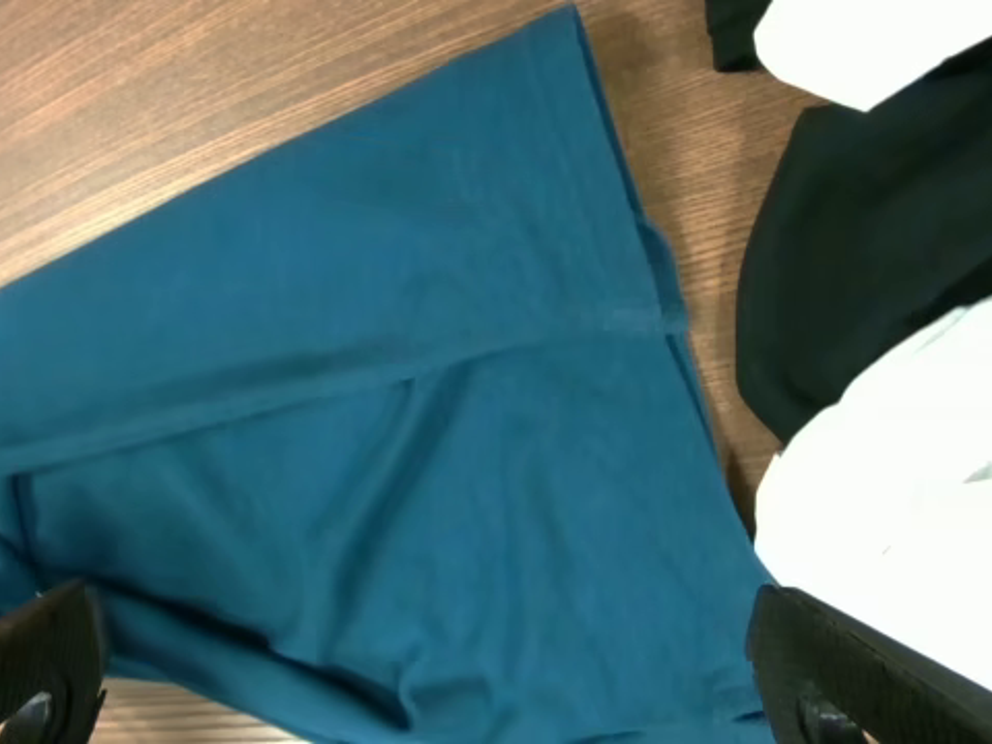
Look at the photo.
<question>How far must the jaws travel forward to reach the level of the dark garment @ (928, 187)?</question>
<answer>157 mm.</answer>
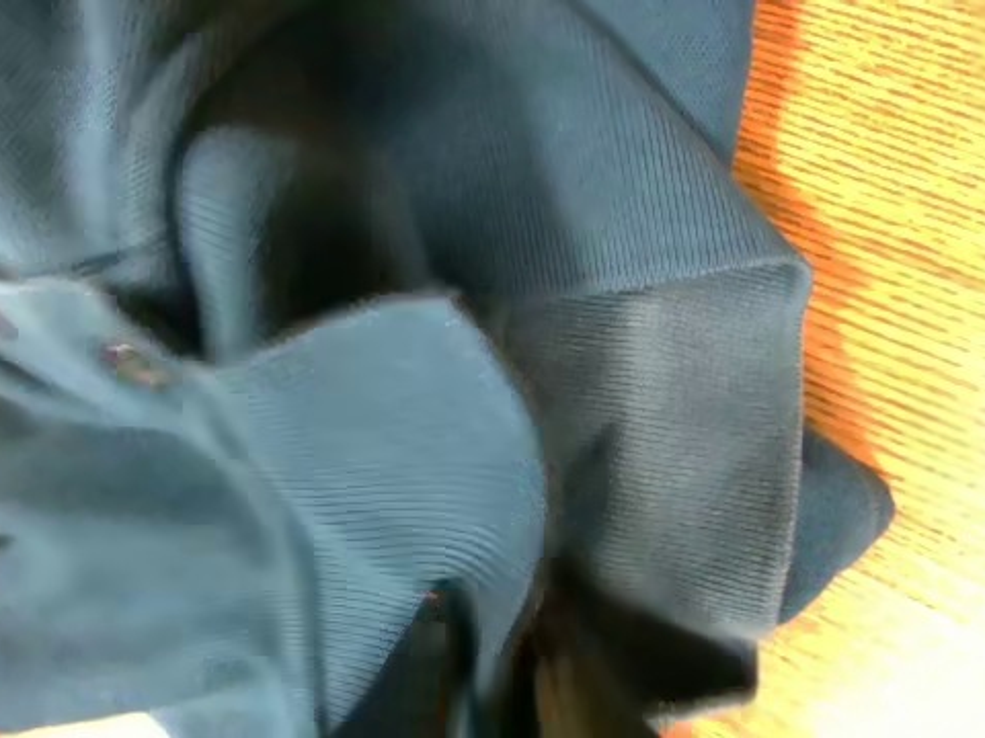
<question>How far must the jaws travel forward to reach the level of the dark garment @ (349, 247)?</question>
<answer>58 mm.</answer>
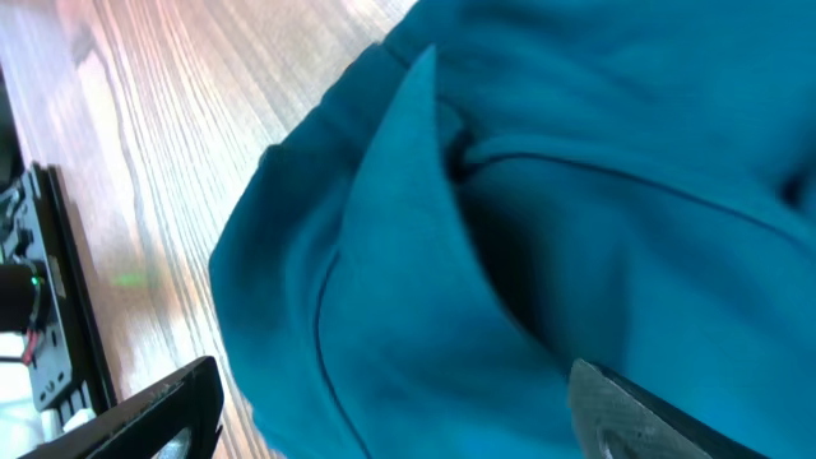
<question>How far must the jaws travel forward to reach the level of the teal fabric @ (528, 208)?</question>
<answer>89 mm.</answer>
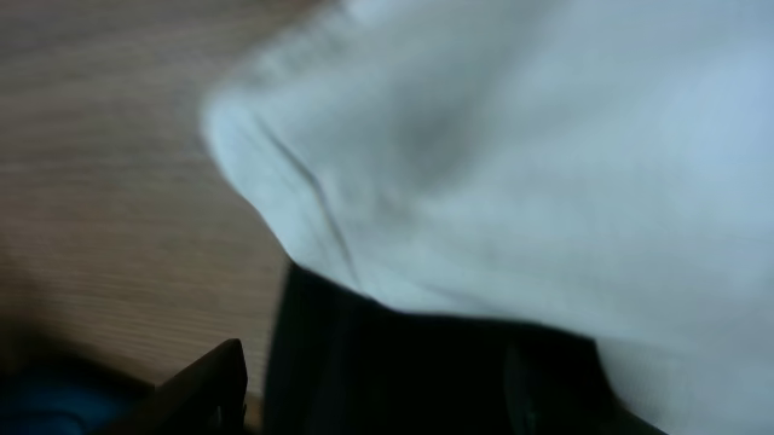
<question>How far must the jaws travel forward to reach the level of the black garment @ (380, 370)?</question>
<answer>24 mm.</answer>
